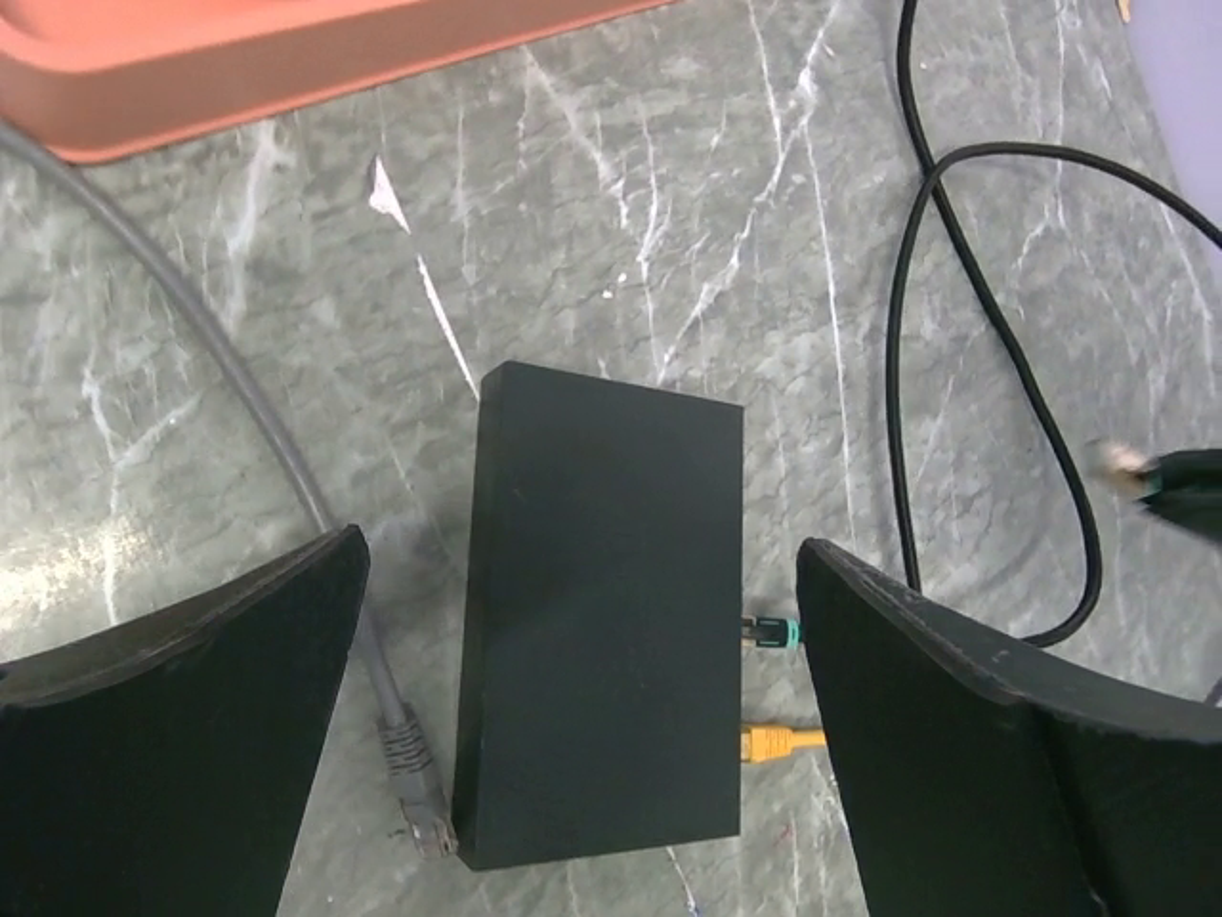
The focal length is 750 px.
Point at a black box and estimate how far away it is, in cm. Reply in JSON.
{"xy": [600, 715], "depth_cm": 24.5}
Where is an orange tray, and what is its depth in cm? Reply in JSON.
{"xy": [104, 77], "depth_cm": 19.5}
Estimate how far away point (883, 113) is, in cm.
40.2
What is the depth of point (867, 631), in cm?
10.8
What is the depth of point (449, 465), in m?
0.259
